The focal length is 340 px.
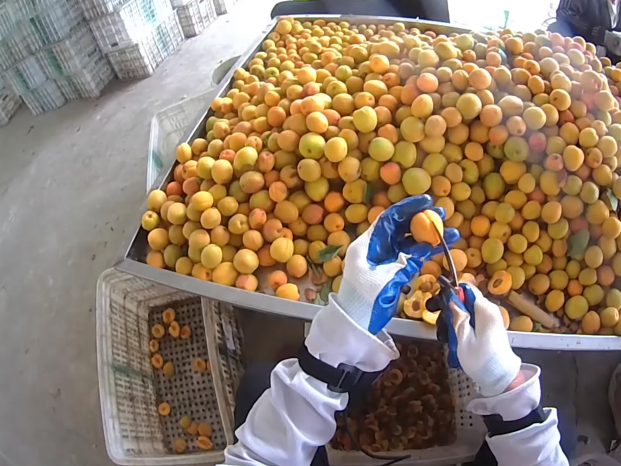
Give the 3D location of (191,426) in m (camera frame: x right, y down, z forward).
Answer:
(-0.358, 0.547, 0.826)

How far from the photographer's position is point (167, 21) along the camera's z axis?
1781 millimetres

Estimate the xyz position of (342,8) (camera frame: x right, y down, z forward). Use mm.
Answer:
(106, -952, 1225)

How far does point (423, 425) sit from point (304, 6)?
1.559 meters

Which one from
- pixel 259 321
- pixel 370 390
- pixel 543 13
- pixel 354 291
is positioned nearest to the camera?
pixel 354 291

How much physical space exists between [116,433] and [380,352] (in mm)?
723

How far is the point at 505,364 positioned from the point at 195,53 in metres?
2.274

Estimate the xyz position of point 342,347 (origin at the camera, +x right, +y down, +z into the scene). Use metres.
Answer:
(0.031, 0.117, 0.338)

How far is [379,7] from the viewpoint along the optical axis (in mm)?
1204

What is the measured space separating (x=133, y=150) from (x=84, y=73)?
84.4 cm

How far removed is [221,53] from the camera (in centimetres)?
175.6

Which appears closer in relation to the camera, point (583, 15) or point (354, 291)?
point (354, 291)

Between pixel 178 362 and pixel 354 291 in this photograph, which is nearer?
pixel 354 291

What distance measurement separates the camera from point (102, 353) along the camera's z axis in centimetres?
72.9

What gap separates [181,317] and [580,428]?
4.127 feet

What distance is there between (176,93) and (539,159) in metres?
1.751

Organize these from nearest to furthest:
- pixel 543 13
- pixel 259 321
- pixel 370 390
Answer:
pixel 370 390
pixel 259 321
pixel 543 13

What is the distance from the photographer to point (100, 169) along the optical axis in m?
1.464

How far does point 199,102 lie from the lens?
1173 millimetres

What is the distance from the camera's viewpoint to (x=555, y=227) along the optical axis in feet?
1.610

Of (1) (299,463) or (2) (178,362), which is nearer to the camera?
(1) (299,463)

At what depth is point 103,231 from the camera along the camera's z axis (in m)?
1.269

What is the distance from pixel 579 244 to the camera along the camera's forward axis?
0.471m
